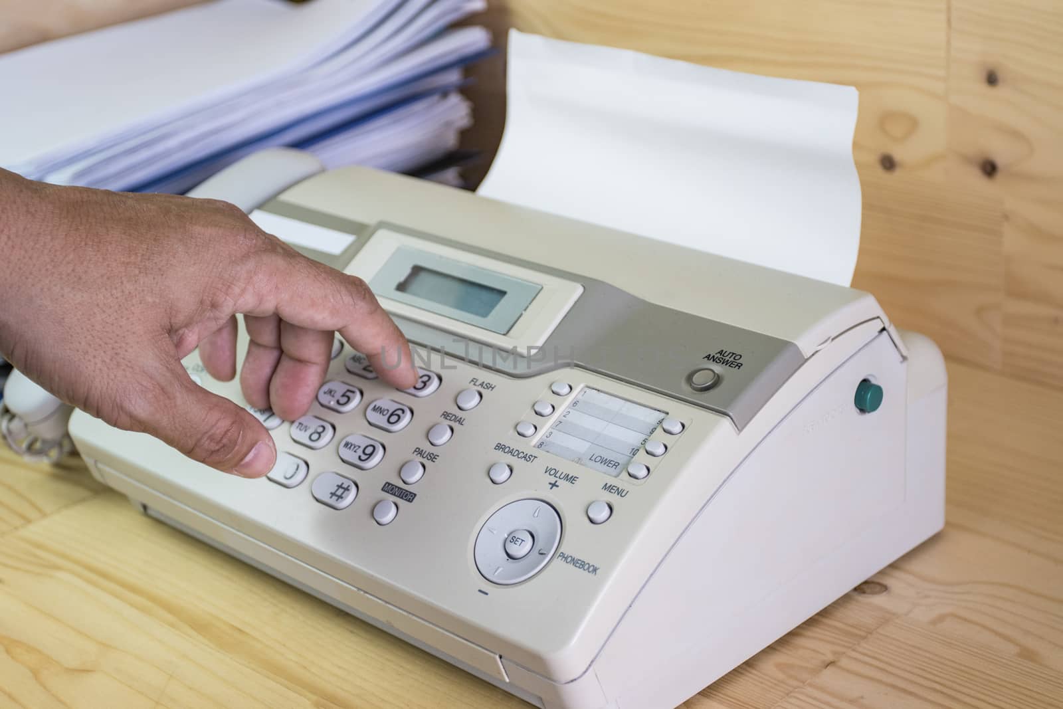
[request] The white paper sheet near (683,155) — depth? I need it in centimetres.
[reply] 87.6cm.
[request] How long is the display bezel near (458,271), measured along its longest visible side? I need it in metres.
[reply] 0.079m.
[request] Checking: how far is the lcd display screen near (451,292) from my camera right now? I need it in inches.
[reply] 32.5in.
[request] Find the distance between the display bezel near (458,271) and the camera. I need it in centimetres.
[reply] 82.9cm.
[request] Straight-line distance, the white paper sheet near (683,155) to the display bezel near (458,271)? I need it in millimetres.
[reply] 146mm.
